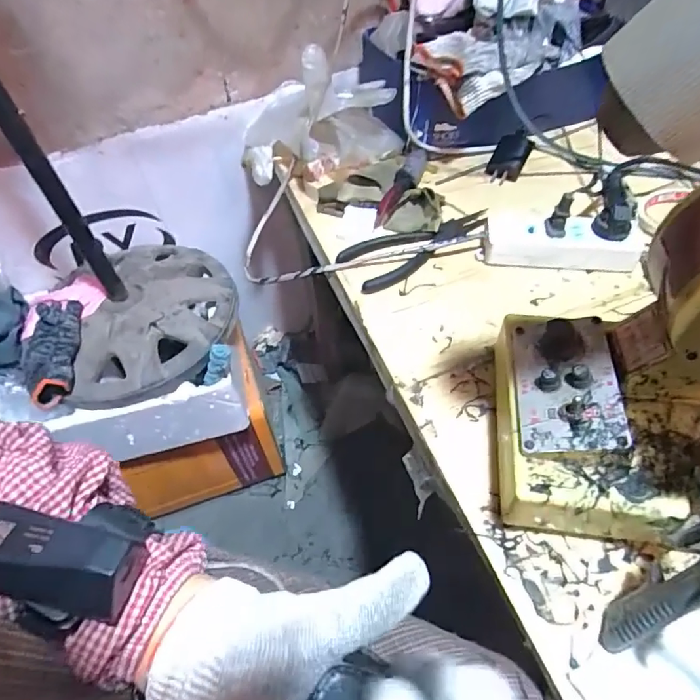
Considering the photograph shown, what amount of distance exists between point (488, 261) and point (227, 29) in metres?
0.457

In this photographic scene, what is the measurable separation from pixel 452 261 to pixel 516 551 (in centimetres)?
31.1

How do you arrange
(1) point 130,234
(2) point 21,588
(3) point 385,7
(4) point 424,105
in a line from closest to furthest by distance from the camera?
(2) point 21,588 < (4) point 424,105 < (3) point 385,7 < (1) point 130,234

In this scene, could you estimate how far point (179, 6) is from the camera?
61.4cm

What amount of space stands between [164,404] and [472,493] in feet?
1.369

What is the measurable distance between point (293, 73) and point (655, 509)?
69.5cm

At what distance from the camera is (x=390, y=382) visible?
465 millimetres

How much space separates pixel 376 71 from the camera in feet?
2.181

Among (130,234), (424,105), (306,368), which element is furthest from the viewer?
(306,368)

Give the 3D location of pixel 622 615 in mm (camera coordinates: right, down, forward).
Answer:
(167, 163, 309)

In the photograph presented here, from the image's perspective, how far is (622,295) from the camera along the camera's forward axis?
508mm

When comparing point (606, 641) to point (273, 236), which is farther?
point (273, 236)

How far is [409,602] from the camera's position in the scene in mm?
219

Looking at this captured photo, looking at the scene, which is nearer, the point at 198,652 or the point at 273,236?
the point at 198,652

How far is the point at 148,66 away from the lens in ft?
2.155

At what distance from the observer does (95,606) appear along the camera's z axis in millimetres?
219

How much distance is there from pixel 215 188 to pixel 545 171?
501 mm

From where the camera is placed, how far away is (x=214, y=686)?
0.219 metres

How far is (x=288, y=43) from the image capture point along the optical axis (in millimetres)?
697

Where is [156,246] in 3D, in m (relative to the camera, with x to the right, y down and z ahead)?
(-0.308, -0.165, 0.806)

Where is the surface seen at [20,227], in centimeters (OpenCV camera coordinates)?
(-48.2, -17.9, 74.0)

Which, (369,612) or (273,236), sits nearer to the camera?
(369,612)

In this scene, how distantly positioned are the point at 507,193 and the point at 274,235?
0.357 meters
